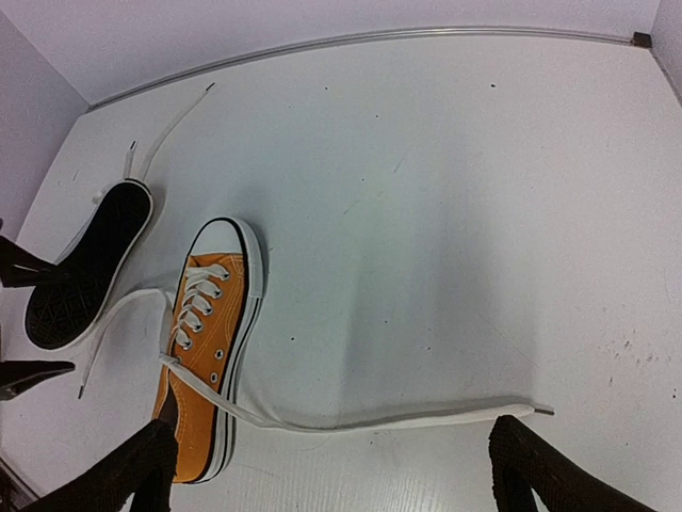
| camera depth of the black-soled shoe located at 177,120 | 508 mm |
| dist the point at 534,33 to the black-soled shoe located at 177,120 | 539 mm |
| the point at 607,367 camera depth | 224 mm |
